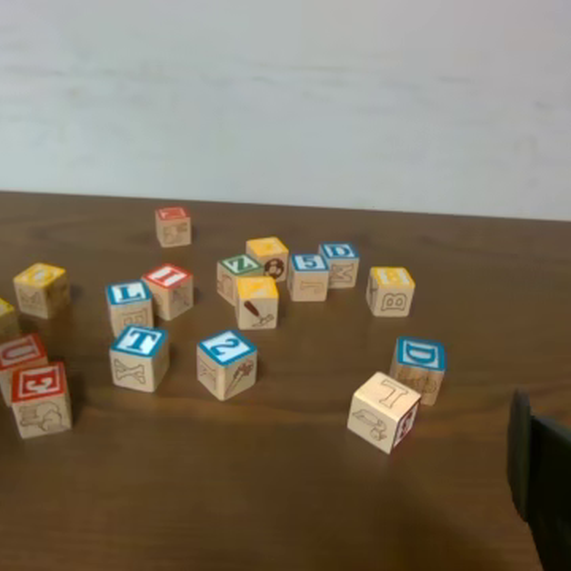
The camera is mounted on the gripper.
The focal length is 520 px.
the pale block at pixel column 389, row 284 grasp width:
3.6 cm
range to the cube at pixel column 140, row 351:
33.2 cm
width (the cube at pixel column 140, row 351):
3.8 cm
est. distance the cube at pixel column 140, row 351 to the pale block at pixel column 389, row 284:
20.7 cm
